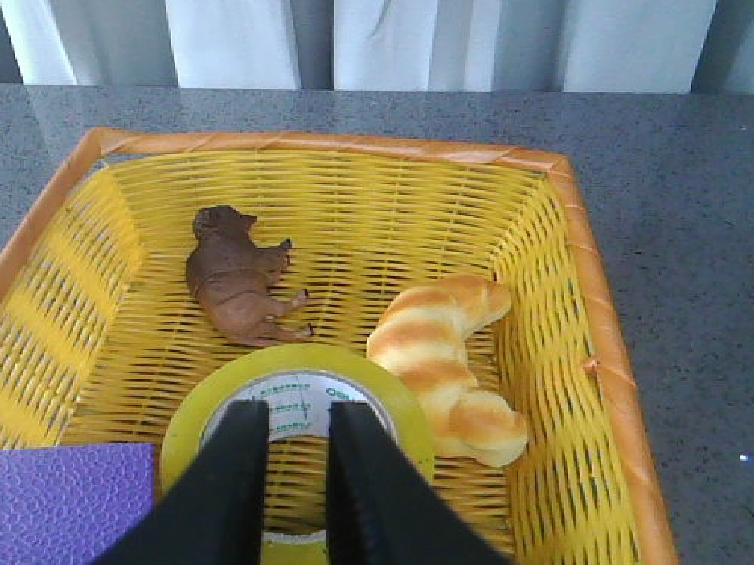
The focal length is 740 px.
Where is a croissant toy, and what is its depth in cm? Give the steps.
Position in the image: (420, 333)
Edge pixels: (432, 283), (455, 457)
Size in the image = √((455 - 432)² + (457 - 283)²) = 176 px
Real size ≈ 9.1 cm
Depth = focal length · real size / size in the image = 740 · 9.1 / 176 = 38.3 cm
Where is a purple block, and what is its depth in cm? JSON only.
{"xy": [58, 503], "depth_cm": 27.3}
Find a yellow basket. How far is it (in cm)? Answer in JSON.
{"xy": [82, 340], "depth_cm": 39.4}
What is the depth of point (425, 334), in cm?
35.8
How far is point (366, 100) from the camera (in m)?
0.603
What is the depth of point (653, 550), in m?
0.258
